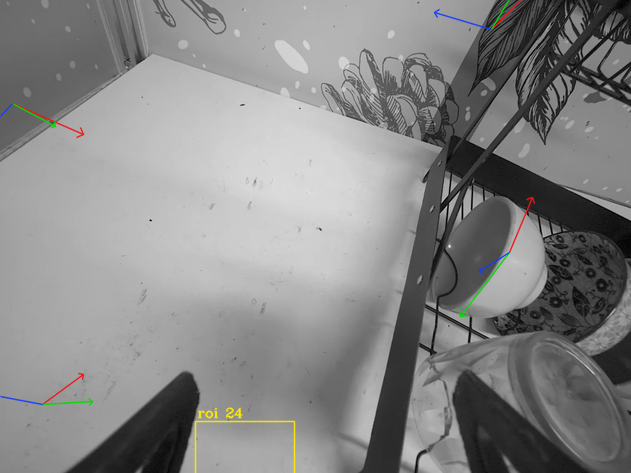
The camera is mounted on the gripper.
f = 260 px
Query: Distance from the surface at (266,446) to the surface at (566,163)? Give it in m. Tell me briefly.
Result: Straight line: 0.693 meters.
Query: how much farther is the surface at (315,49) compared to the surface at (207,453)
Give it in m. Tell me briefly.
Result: About 0.264 meters further away.
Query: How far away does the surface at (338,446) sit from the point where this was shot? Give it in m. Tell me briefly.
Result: About 0.197 meters.
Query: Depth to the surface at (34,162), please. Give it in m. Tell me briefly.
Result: Maybe 0.279 meters.
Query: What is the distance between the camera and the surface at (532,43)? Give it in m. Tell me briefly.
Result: Roughly 0.390 meters.
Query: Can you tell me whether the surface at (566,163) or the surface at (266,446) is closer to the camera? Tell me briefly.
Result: Going with the surface at (266,446).
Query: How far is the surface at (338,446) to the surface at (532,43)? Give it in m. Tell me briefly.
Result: It's about 0.559 meters.
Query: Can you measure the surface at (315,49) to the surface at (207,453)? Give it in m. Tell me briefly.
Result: Around 0.509 meters, point to point.
